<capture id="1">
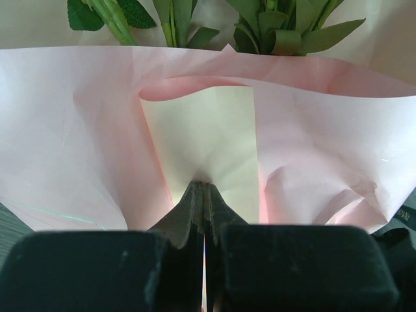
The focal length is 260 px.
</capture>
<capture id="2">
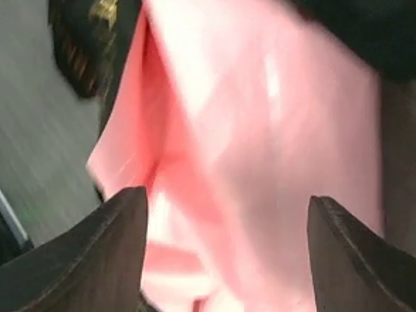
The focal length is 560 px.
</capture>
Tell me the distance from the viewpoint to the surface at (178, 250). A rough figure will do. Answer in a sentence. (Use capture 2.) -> In camera coordinates, the surface at (178, 250) has a depth of 229 millimeters.
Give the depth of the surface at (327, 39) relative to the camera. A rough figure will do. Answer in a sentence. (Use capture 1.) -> From the lens, the surface at (327, 39) is about 117 millimeters away.
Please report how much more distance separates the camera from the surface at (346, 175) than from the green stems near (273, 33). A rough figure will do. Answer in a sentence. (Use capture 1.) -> The additional distance from the camera to the surface at (346, 175), beyond the green stems near (273, 33), is 31 millimeters.
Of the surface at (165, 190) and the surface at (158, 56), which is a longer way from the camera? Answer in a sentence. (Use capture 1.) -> Between the surface at (165, 190) and the surface at (158, 56), the object deeper in the scene is the surface at (165, 190).
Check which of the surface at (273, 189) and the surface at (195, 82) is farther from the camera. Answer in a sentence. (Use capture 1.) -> Seen from the camera, of the surface at (273, 189) and the surface at (195, 82) the further one is the surface at (273, 189).
